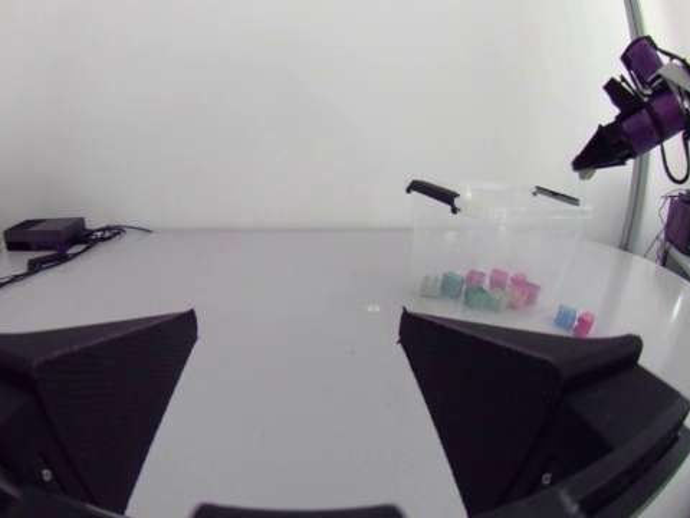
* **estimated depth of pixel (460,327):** 8.2cm
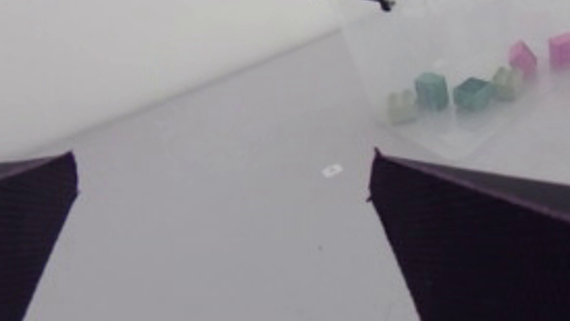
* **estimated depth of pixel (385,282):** 34.1cm
